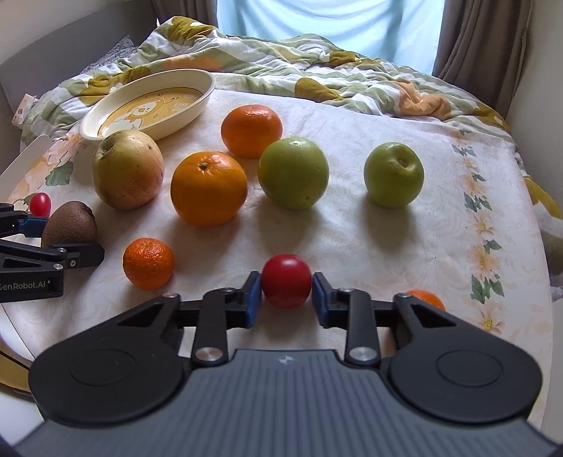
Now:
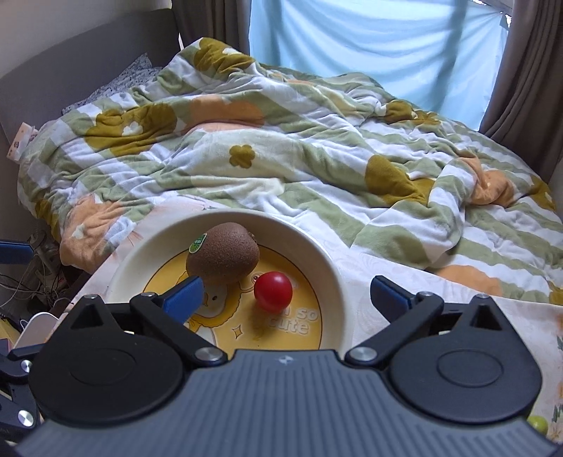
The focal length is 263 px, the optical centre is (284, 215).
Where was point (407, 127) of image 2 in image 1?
[348, 67]
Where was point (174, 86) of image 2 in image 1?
[151, 55]
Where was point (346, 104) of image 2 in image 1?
[293, 54]
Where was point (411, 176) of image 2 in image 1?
[341, 95]
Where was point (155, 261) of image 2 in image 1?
[120, 101]
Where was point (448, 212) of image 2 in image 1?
[362, 104]
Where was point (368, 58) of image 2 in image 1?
[322, 22]
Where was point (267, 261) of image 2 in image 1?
[183, 91]
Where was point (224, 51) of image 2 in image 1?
[192, 24]
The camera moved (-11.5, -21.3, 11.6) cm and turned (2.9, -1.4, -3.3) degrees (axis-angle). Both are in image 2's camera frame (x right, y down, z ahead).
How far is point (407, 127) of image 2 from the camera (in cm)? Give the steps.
Same point in image 1: (348, 67)
Lens distortion: too large to triangulate
Depth ≈ 78.0 cm
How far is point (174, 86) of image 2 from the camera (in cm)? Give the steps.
Same point in image 1: (151, 55)
Lens distortion: too large to triangulate
Depth ≈ 79.4 cm
